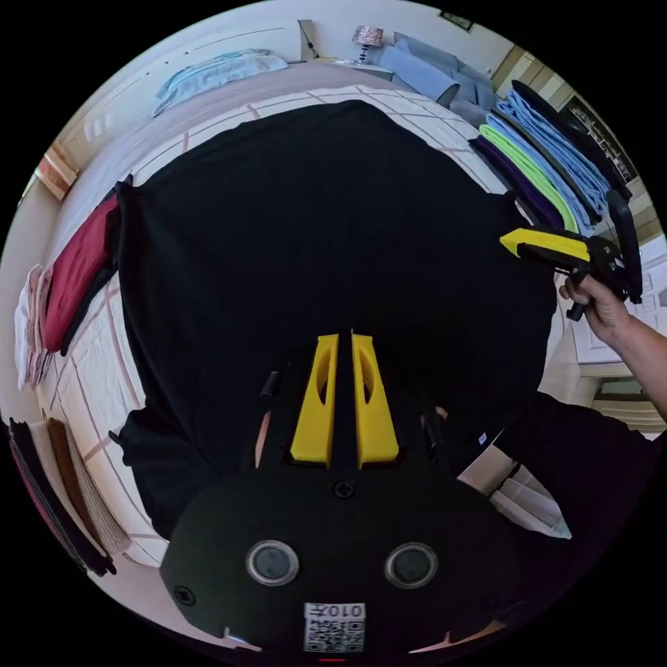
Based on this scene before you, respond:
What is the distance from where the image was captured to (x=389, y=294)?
0.991 feet

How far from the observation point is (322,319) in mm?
331

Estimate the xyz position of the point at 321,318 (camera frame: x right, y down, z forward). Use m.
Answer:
(-0.025, -0.036, 0.331)

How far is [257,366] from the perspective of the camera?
0.316 metres

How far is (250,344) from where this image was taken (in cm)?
31.8

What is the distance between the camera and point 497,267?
399 millimetres

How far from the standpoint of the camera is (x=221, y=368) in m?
0.309

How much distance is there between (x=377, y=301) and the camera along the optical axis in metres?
0.313

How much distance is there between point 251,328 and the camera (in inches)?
12.53

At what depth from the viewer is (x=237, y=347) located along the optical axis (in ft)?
1.034
